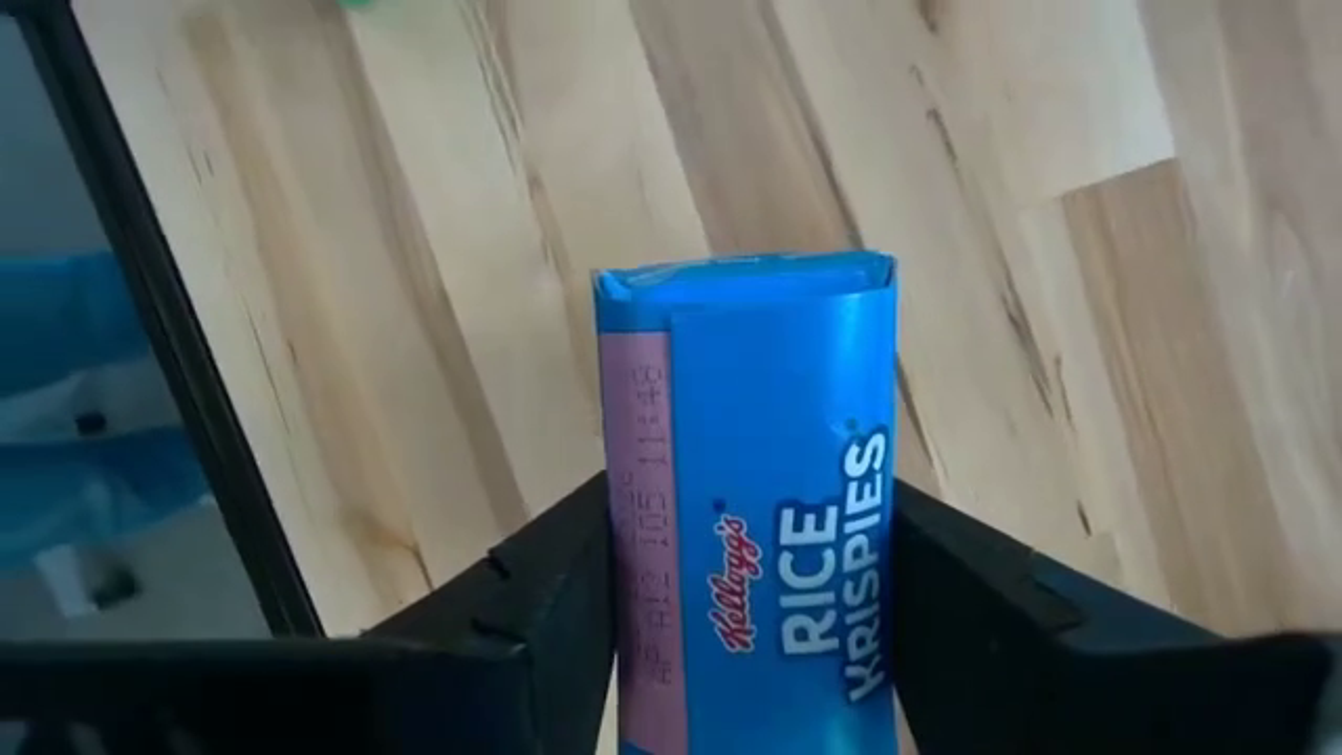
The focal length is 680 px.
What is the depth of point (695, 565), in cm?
7.8
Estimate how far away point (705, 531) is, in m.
0.078
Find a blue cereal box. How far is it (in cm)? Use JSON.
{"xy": [747, 338], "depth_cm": 7.4}
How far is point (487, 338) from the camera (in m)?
0.230
